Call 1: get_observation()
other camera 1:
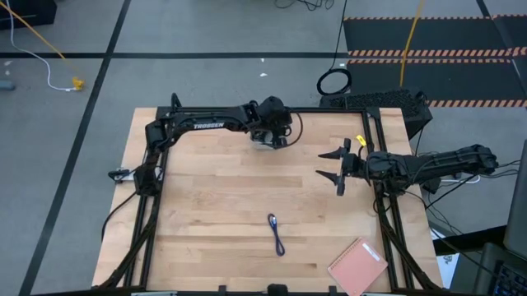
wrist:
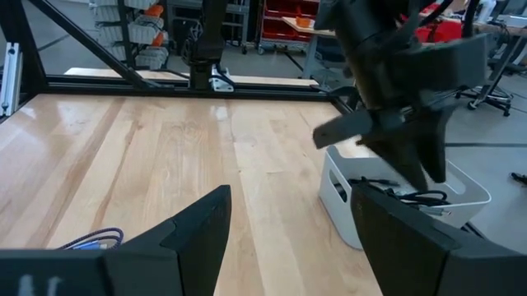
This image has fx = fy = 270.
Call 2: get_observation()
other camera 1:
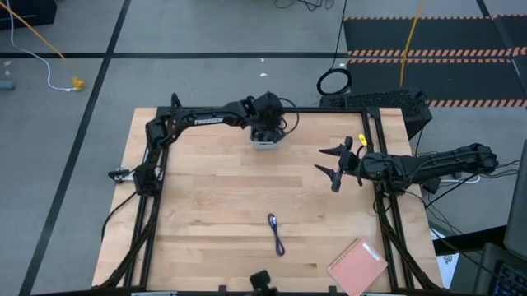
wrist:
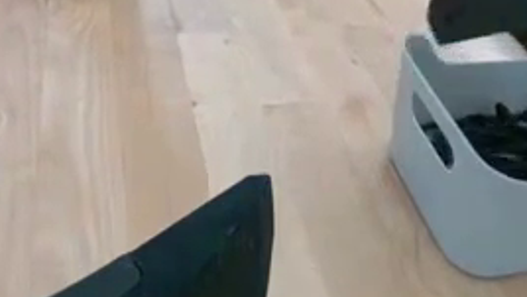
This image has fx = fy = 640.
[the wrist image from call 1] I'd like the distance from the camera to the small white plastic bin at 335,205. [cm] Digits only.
36.0
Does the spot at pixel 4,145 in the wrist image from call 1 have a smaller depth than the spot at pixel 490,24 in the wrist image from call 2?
No.
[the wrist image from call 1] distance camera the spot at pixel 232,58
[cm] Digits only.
351.0
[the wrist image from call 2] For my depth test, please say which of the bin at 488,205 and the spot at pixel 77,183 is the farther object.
spot at pixel 77,183
